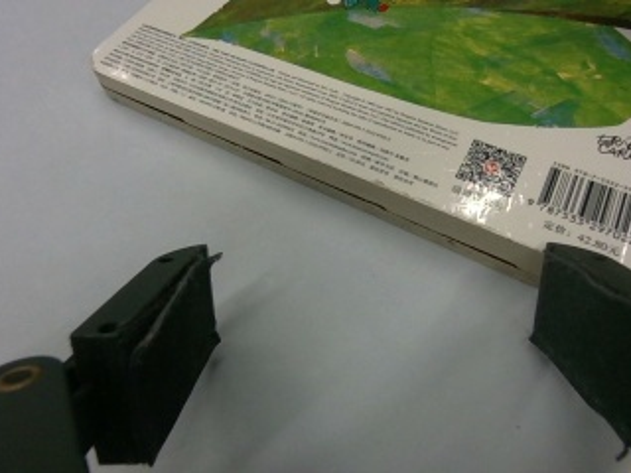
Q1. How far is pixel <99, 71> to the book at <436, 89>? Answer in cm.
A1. 10.6 centimeters

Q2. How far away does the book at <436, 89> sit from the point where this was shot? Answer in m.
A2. 0.115 meters

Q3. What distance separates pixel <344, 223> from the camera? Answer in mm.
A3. 121 millimeters

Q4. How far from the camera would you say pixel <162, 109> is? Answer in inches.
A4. 5.3 inches

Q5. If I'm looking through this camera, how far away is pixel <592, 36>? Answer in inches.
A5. 5.2 inches

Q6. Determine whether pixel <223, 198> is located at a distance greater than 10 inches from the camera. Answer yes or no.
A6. no

